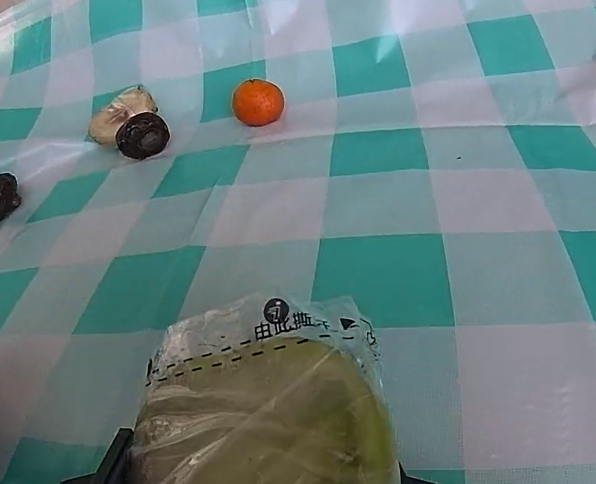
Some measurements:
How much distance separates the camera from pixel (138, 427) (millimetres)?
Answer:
99
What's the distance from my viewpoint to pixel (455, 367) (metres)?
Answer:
0.153
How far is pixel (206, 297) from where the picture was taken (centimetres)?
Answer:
20.6
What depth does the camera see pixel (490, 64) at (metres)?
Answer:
0.321
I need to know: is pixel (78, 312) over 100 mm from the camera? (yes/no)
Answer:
Yes.
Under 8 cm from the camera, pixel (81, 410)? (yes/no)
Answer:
No.
